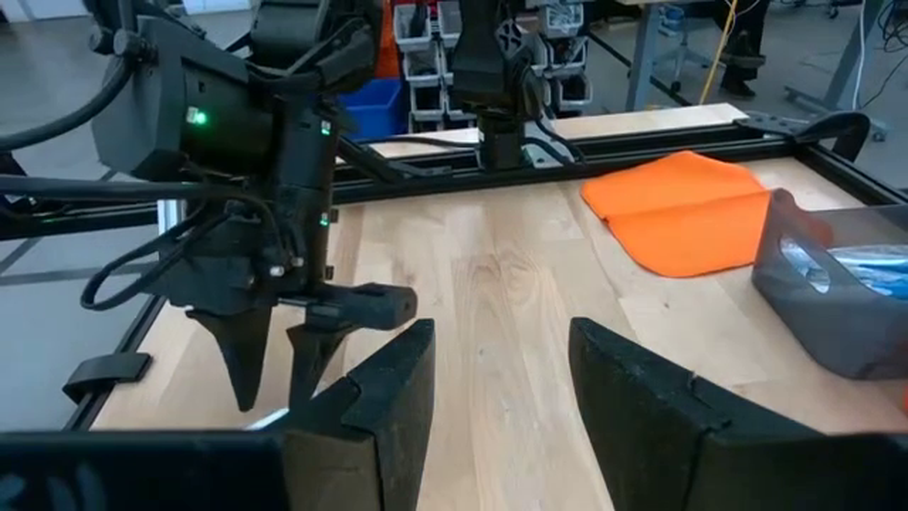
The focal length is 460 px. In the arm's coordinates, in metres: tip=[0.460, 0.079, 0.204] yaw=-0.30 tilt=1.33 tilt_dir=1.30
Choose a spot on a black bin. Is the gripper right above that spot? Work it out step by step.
Black bin: pixel (846, 321)
Where the gripper would land: below the picture
Offset right in the picture ≈ 0.237 m
Offset up in the picture ≈ 0.150 m
Picture right, in the arm's axes = (cos(yaw), sin(yaw)) = (cos(-0.30), sin(-0.30)) = (0.955, -0.296)
Picture up, in the arm's axes = (-sin(yaw), cos(yaw)) = (0.296, 0.955)
Move = offset right · picture right + offset up · picture up = 0.237 · (0.955, -0.296) + 0.150 · (0.296, 0.955) = (0.271, 0.073) m
New position = tip + move = (0.460, 0.079) + (0.271, 0.073) = (0.731, 0.152) m
Distance to move = √(0.271² + 0.073²) = 0.281 m
Lined up (within 0.02 m)? 0.281 ≥ 0.02, so no
